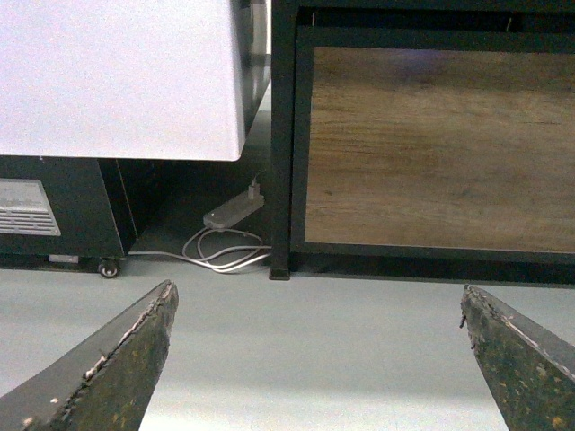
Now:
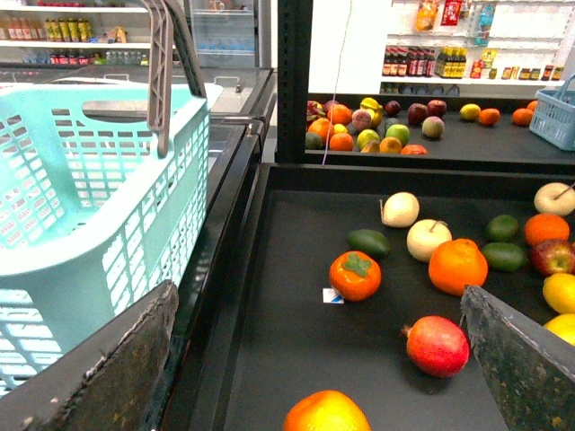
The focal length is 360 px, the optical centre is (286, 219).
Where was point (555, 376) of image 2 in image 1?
on the gripper
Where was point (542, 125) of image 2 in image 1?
hidden
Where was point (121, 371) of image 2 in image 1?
on the gripper
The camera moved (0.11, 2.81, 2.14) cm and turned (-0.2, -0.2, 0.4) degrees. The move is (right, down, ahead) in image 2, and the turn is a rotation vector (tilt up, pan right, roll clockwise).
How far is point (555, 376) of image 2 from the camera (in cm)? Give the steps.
In image 1: it moves with the camera, so can't triangulate
Depth by eye ≈ 7.0 cm
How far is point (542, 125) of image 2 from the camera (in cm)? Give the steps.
In image 1: hidden, so can't triangulate
Depth by eye ≈ 141.0 cm
